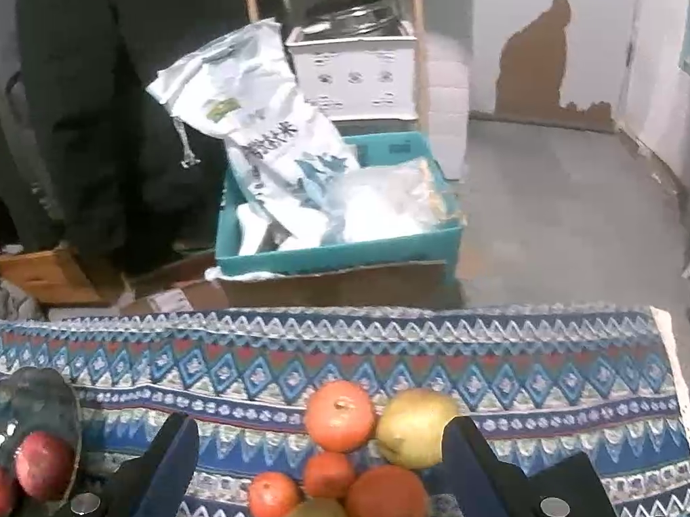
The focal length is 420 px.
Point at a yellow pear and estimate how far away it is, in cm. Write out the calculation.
Position in the image: (412, 423)
Edge pixels: (399, 465), (430, 389)
Span in the image = sqrt((430 - 399)^2 + (465 - 389)^2) = 82 px
True span ≈ 6.8 cm
Distance from the camera = focal length * true span / span in the image = 420 * 6.8 / 82 = 34.8 cm
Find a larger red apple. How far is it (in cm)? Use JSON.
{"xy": [43, 457], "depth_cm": 33.5}
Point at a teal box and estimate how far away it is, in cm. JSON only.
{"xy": [386, 148], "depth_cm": 70.9}
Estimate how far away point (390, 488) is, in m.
0.296
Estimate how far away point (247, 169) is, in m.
0.582
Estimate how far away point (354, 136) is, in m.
0.696
